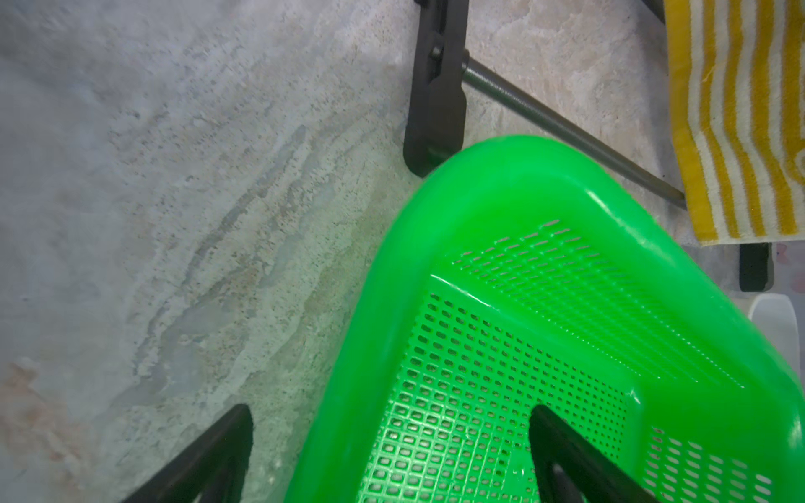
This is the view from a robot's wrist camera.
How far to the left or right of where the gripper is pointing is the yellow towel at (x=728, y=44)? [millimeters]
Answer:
I'd say 298mm right.
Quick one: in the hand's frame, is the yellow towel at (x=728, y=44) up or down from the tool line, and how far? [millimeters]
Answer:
It's 133mm up in the gripper's frame.
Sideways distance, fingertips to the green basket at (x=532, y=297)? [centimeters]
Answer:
Something like 8.4cm right.
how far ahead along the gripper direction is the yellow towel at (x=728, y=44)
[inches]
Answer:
Around 9.6in to go.
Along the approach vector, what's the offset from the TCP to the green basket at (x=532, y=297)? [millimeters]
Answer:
The green basket at (x=532, y=297) is 83mm ahead.
